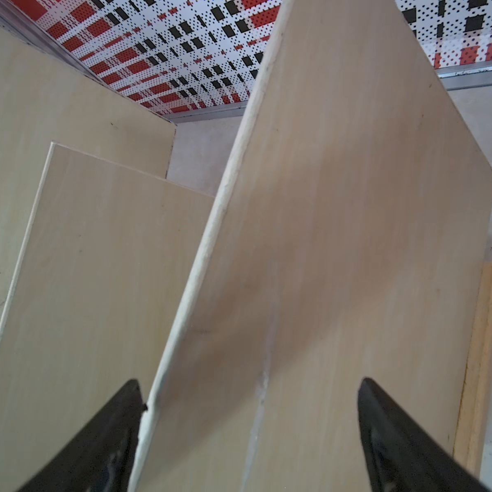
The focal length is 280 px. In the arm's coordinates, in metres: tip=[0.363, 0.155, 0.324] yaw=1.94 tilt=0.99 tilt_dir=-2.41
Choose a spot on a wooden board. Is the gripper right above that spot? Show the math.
Wooden board: pixel (331, 288)
Where the gripper would land: (294, 393)
Gap right in the picture ≈ 0.023 m
Gap up in the picture ≈ 0.049 m
Picture right, in the arm's axes = (cos(yaw), sin(yaw)) = (cos(1.94), sin(1.94)) = (-0.361, 0.933)
Picture up, in the arm's axes = (-sin(yaw), cos(yaw)) = (-0.933, -0.361)
Move = gap right × picture right + gap up × picture up = 0.023 × (-0.361, 0.933) + 0.049 × (-0.933, -0.361) = (-0.054, 0.004) m
New position = tip + move = (0.363, 0.155) + (-0.054, 0.004) = (0.309, 0.159) m
Distance to move = √((-0.054)² + 0.004²) = 0.054 m
Lined up (within 0.02 m)? 0.054 ≥ 0.02, so no
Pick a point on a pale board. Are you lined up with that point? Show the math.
Pale board: pixel (118, 224)
Where the gripper would land: (294, 393)
Gap right in the picture ≈ -0.170 m
Gap up in the picture ≈ 0.133 m
Picture right, in the arm's axes = (cos(yaw), sin(yaw)) = (cos(1.94), sin(1.94)) = (-0.361, 0.933)
Picture up, in the arm's axes = (-sin(yaw), cos(yaw)) = (-0.933, -0.361)
Move = gap right × picture right + gap up × picture up = -0.170 × (-0.361, 0.933) + 0.133 × (-0.933, -0.361) = (-0.063, -0.207) m
New position = tip + move = (0.363, 0.155) + (-0.063, -0.207) = (0.300, -0.052) m
Distance to move = √((-0.063)² + (-0.207)²) = 0.216 m
Lined up (within 0.02 m)? 0.216 ≥ 0.02, so no
